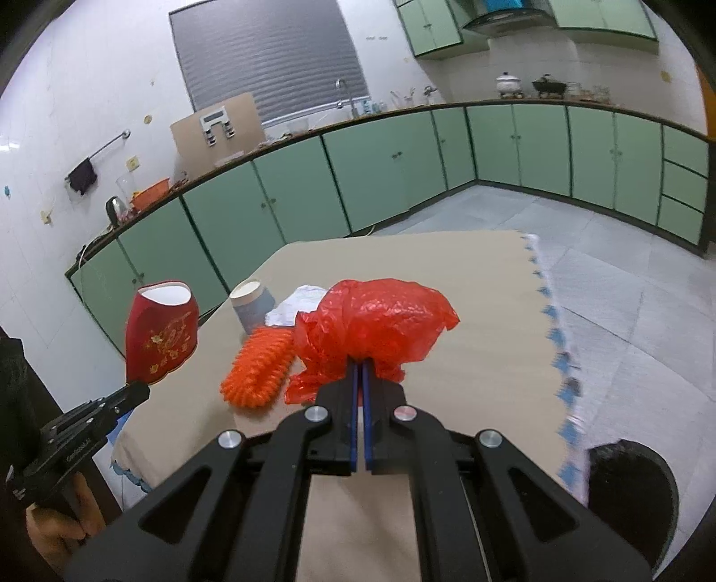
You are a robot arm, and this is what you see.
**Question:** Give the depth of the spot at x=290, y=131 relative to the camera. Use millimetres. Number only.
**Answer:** 1404

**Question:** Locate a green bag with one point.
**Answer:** Green bag not found.

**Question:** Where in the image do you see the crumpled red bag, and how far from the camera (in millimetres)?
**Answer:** x=381, y=323, 101 millimeters

